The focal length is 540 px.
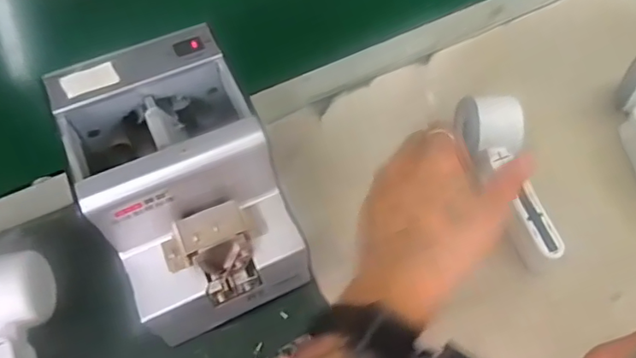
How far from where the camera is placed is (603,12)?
58.8cm

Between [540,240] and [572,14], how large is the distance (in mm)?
304

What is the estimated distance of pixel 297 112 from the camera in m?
0.53

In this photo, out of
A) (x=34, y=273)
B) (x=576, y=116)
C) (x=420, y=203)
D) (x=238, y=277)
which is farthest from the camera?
(x=576, y=116)

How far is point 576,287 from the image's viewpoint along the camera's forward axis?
43.9cm

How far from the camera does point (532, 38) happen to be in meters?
0.58

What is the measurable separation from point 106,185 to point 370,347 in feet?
0.64

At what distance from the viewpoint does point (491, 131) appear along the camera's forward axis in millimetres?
473

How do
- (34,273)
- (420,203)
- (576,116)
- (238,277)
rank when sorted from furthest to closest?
(576,116) → (34,273) → (238,277) → (420,203)

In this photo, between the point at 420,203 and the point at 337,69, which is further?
the point at 337,69

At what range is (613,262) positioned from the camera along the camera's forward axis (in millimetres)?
446

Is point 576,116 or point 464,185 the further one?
point 576,116

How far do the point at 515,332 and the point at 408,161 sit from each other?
0.18 metres

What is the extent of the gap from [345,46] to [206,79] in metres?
0.57

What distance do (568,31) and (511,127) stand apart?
0.620 feet

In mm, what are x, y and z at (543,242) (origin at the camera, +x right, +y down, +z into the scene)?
(182, 51, 426)

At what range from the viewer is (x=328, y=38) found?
0.94 metres

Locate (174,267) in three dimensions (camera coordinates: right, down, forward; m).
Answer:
(-0.098, 0.061, 0.386)

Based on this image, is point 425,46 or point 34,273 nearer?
point 34,273

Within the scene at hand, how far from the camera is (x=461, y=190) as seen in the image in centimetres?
34.2

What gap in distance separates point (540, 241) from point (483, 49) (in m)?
0.24

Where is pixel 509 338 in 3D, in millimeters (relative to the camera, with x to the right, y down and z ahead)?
(155, 129, 430)

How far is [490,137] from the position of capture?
473mm
